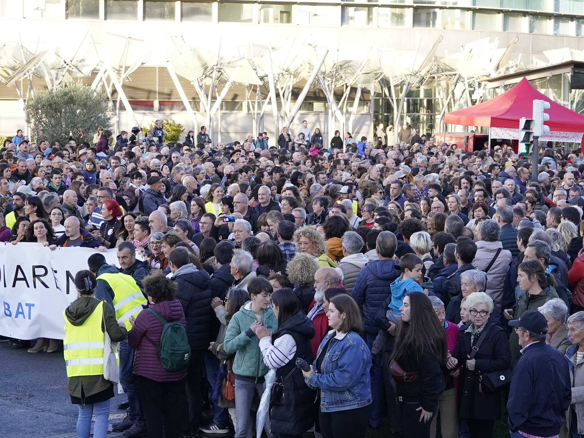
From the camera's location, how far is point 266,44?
50.9m

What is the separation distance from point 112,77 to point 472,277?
109ft

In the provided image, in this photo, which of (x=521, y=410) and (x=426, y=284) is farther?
(x=426, y=284)

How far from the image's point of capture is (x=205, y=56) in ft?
137

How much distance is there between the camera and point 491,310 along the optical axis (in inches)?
322

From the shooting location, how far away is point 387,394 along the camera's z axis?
8875mm

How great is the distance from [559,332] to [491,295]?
1371mm

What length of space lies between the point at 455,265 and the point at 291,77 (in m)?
33.9

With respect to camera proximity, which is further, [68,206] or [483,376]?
[68,206]

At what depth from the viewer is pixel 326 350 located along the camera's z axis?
785cm

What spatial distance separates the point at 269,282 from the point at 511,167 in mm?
14217

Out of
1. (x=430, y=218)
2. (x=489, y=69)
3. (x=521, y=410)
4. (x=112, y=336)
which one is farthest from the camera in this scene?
(x=489, y=69)

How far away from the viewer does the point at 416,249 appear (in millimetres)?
10460

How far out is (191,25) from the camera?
178ft

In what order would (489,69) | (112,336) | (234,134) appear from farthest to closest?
(234,134)
(489,69)
(112,336)

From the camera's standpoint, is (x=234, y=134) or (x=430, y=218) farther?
(x=234, y=134)

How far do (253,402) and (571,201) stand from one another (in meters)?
7.87

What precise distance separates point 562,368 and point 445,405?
4.99 ft

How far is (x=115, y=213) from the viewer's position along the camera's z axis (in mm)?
14599

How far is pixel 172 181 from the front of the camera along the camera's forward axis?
65.7 feet

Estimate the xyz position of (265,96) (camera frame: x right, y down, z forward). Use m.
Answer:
(-1.23, -5.63, 50.37)

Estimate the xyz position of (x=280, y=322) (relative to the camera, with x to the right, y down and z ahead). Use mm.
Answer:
(-87, 798, 8498)

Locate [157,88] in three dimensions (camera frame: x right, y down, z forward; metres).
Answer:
(-6.78, -6.62, 55.39)
